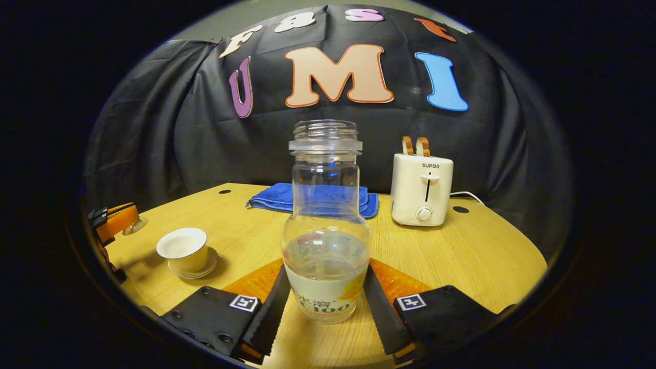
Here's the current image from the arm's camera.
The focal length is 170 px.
camera depth of pixel (x=409, y=142):
13.5 inches
viewer distance to pixel (x=216, y=105):
22.8 inches
shallower of pixel (x=343, y=306) and pixel (x=243, y=171):
pixel (x=343, y=306)
pixel (x=233, y=202) compared to pixel (x=306, y=204), nearer:
pixel (x=306, y=204)
camera depth of pixel (x=297, y=107):
20.0 inches
